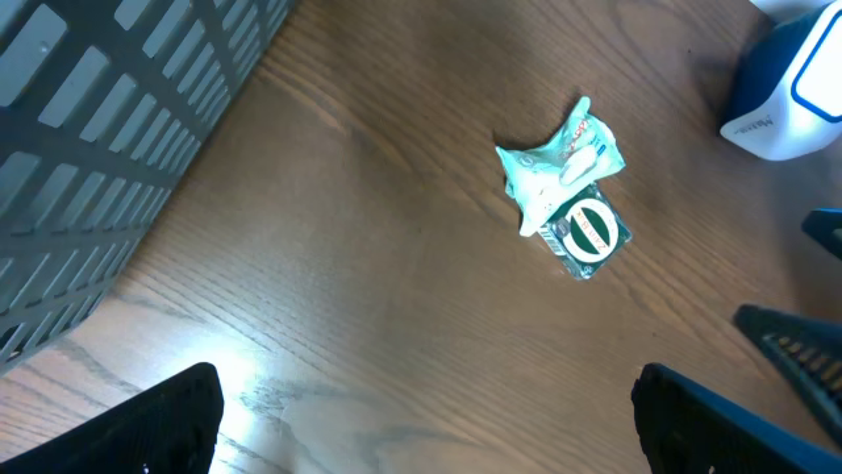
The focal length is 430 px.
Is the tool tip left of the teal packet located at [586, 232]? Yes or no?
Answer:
Yes.
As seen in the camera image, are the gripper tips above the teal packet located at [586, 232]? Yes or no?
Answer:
No.
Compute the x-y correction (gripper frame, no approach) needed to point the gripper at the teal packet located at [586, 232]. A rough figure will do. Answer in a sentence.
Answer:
Move the gripper 0.14 m to the right and 0.09 m down.
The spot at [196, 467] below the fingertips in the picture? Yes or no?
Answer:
Yes.
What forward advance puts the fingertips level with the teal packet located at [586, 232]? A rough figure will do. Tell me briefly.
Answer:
0.27 m along the approach axis.
